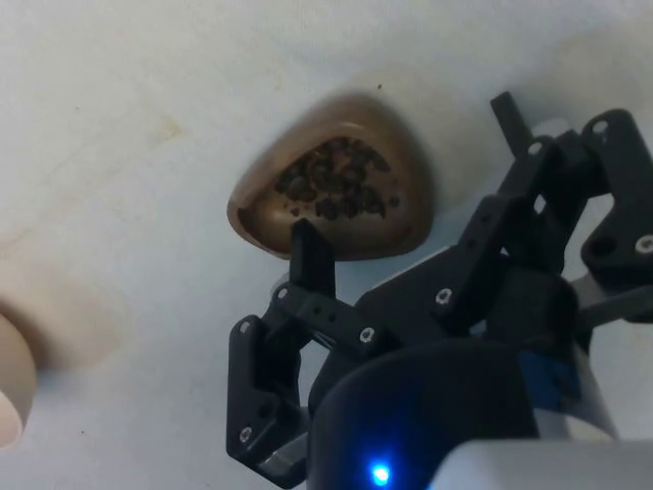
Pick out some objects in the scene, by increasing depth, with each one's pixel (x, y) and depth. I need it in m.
1. dark brown dried pellet: [337, 144], 0.265 m
2. dark brown dried pellet: [380, 164], 0.267 m
3. dark brown dried pellet: [358, 160], 0.268 m
4. brown ceramic bowl: [350, 167], 0.271 m
5. dark brown dried pellet: [350, 174], 0.273 m
6. dark brown dried pellet: [320, 170], 0.274 m
7. dark brown dried pellet: [299, 167], 0.275 m
8. dark brown dried pellet: [332, 184], 0.278 m
9. dark brown dried pellet: [352, 190], 0.279 m
10. dark brown dried pellet: [368, 194], 0.279 m
11. dark brown dried pellet: [373, 207], 0.283 m
12. dark brown dried pellet: [295, 189], 0.283 m
13. dark brown dried pellet: [281, 186], 0.284 m
14. dark brown dried pellet: [308, 194], 0.284 m
15. dark brown dried pellet: [349, 207], 0.285 m
16. dark brown dried pellet: [325, 207], 0.286 m
17. white cup: [17, 368], 0.372 m

